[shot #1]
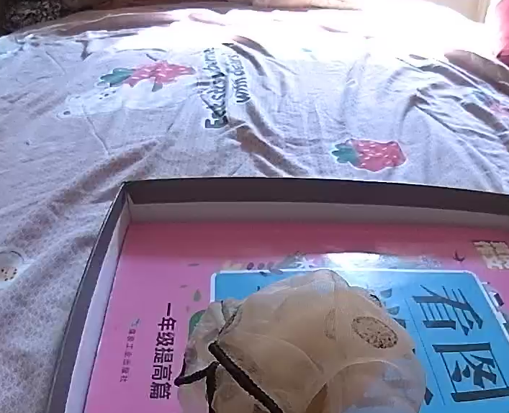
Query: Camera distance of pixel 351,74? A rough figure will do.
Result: 0.57 m
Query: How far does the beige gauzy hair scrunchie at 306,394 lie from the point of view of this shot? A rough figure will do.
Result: 0.08 m
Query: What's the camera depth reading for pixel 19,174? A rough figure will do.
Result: 0.35 m
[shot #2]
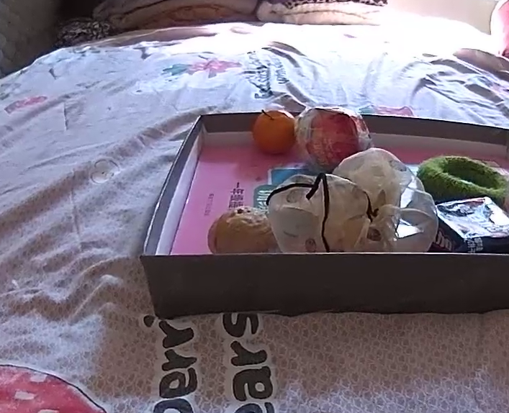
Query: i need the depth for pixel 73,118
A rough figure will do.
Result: 0.50 m
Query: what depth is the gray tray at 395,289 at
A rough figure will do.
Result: 0.20 m
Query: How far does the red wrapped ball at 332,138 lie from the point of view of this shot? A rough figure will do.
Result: 0.31 m
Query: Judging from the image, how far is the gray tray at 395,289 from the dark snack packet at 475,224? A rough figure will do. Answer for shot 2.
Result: 0.07 m
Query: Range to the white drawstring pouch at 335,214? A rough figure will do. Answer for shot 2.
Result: 0.22 m
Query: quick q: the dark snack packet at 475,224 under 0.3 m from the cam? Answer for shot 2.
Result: yes
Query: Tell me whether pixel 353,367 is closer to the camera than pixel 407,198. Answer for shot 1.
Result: yes
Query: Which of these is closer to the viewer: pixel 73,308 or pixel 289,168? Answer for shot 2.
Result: pixel 73,308
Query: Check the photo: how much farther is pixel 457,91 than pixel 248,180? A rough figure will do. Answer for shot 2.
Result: 0.25 m
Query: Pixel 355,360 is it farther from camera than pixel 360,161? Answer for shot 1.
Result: no
